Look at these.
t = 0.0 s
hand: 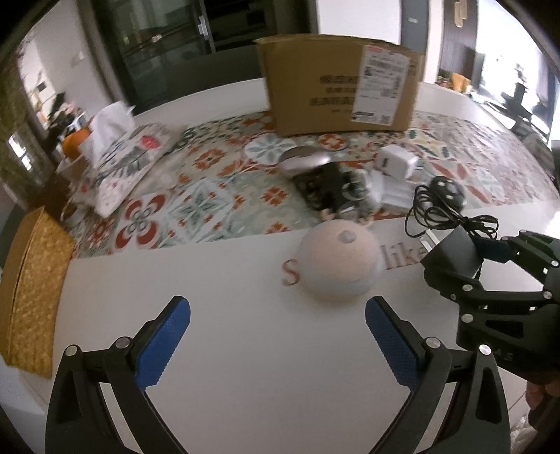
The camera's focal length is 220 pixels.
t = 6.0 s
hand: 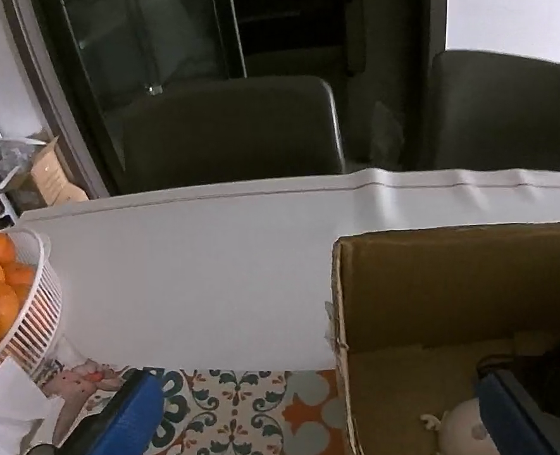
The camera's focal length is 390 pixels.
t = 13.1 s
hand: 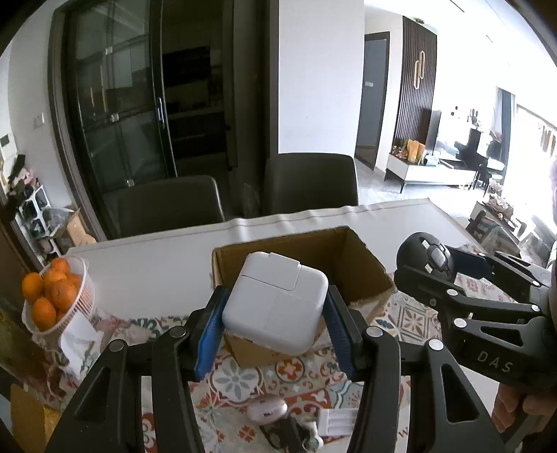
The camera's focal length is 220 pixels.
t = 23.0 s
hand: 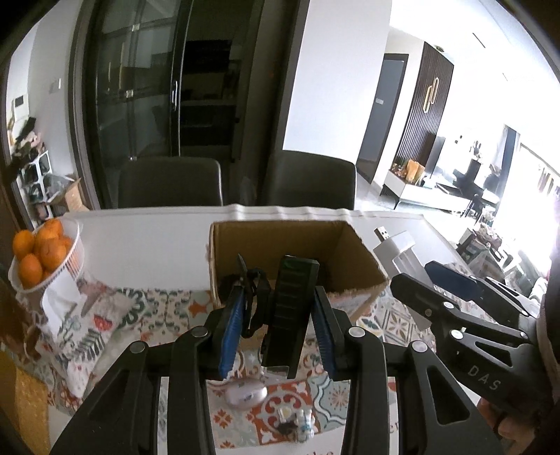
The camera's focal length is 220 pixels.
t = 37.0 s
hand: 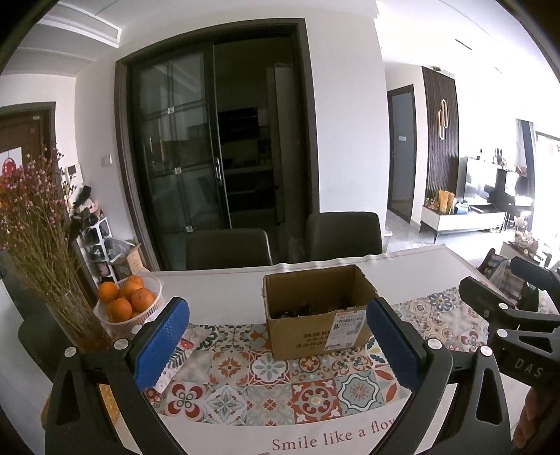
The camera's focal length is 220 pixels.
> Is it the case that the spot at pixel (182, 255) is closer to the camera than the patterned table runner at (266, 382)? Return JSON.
{"result": false}
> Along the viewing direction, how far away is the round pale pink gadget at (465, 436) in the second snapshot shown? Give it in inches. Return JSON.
{"result_in": 9.2}
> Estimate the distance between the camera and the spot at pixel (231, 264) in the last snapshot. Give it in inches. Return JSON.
{"result_in": 34.3}
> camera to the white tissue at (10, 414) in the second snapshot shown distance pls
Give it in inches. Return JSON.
{"result_in": 8.8}
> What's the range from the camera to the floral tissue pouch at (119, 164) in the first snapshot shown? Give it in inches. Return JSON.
{"result_in": 9.9}
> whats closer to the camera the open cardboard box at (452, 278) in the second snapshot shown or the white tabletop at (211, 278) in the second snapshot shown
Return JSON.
{"result": "open cardboard box"}
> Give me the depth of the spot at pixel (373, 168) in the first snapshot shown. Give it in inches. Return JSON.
{"result_in": 9.9}
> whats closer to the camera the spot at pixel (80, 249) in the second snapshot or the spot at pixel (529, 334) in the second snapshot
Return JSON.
{"result": "spot at pixel (529, 334) in the second snapshot"}
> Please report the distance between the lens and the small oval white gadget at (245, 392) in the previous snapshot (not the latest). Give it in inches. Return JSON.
{"result_in": 9.5}
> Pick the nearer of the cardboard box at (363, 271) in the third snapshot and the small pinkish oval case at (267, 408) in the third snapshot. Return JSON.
{"result": "small pinkish oval case"}
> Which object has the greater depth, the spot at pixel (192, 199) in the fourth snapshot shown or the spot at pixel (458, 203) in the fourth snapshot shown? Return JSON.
{"result": "spot at pixel (458, 203) in the fourth snapshot shown"}
